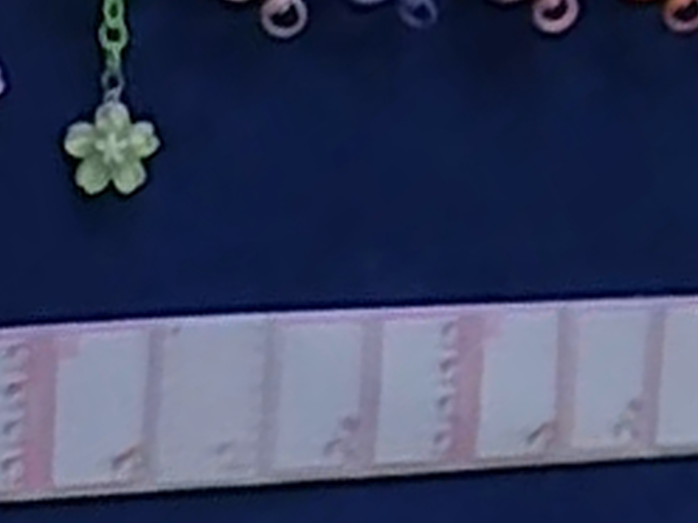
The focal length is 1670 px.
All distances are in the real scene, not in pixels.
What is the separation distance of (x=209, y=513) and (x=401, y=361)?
2.79 inches

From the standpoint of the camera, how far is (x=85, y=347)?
44.9cm

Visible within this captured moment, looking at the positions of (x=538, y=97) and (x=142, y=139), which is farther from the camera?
(x=538, y=97)

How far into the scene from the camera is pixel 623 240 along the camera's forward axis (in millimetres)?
521

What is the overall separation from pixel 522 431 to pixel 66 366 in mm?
144

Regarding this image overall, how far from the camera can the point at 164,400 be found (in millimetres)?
465

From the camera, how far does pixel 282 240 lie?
0.477 m

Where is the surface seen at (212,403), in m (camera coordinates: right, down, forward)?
(-0.039, 0.040, 0.471)

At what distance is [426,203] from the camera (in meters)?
0.494

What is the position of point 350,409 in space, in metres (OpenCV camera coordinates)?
(0.000, 0.043, 0.485)

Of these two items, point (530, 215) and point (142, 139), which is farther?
point (530, 215)

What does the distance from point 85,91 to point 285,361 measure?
9.5cm

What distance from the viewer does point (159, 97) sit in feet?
1.494

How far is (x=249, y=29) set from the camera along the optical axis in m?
0.464

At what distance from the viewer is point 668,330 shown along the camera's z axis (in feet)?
1.711

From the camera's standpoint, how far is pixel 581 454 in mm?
522

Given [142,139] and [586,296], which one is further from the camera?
[586,296]

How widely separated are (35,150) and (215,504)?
11.5cm

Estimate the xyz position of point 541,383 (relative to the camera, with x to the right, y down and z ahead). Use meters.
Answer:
(0.058, 0.037, 0.509)

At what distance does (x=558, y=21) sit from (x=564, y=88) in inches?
0.90

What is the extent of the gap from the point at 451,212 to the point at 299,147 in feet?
0.175
